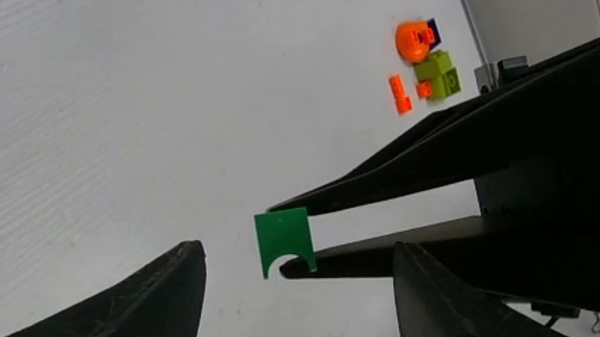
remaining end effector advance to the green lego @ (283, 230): 1.1 cm.
